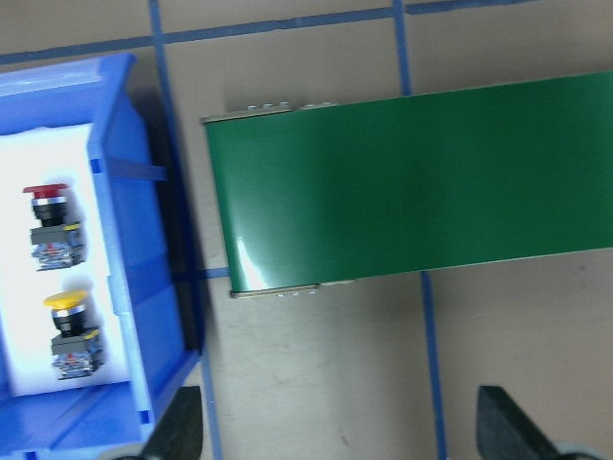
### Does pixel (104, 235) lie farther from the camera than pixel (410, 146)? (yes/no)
no

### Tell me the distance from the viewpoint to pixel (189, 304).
The camera sees pixel (189, 304) at a depth of 475 mm.

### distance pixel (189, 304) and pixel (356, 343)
Pixel (356, 343) lies at a distance from pixel (189, 304) of about 180 mm.

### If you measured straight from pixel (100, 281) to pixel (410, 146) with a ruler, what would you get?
A string stretched from pixel (100, 281) to pixel (410, 146) would measure 320 mm.

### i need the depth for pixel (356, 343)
The camera sees pixel (356, 343) at a depth of 476 mm.

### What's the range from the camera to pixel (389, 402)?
The depth of pixel (389, 402) is 479 mm.

